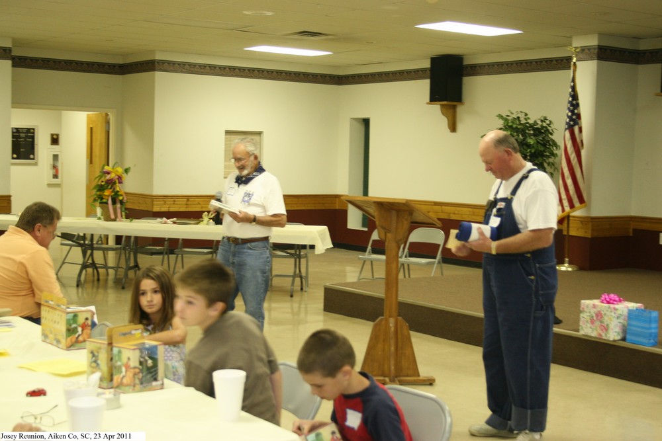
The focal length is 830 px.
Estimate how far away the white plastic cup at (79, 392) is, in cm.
230.3
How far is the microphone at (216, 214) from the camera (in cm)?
649.6
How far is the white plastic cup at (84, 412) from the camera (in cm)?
219.1
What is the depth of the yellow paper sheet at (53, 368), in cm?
307.8
